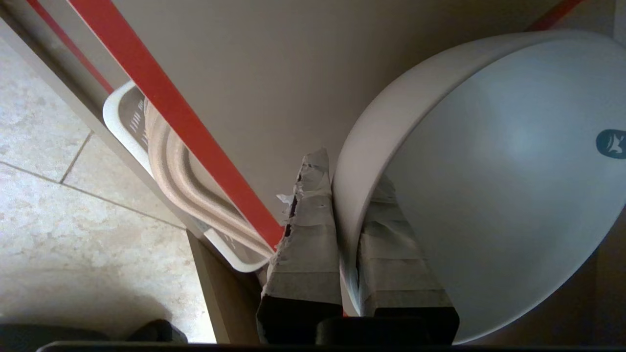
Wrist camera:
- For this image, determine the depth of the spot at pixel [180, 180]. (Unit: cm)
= 20.6
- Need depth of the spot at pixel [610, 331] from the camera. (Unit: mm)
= 339
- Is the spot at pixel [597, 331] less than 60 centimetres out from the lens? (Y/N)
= Y
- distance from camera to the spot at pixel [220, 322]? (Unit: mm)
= 439
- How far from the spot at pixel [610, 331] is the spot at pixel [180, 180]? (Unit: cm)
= 45.5
